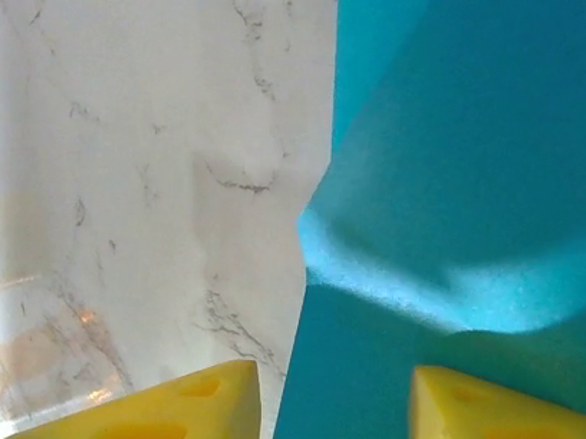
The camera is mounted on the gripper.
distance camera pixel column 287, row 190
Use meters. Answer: Looks like 0.113m.
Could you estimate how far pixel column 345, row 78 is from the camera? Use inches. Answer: That's 3.6in.
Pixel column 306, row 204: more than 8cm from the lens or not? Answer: Yes.
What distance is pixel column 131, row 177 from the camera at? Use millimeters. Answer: 168mm or so.
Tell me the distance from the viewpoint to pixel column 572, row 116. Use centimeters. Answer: The depth is 6.4cm.
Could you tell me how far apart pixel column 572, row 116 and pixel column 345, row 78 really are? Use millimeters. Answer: They're about 38mm apart.
